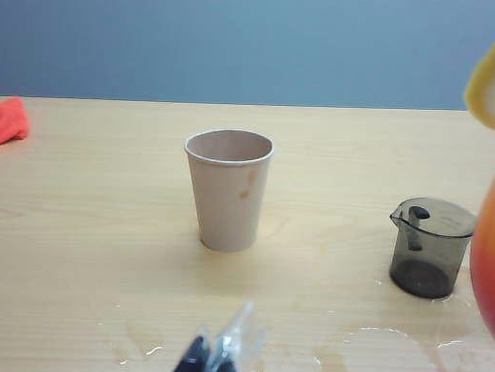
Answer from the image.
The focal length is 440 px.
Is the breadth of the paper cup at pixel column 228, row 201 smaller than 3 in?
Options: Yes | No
Yes
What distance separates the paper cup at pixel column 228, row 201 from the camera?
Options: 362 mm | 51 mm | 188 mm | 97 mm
362 mm
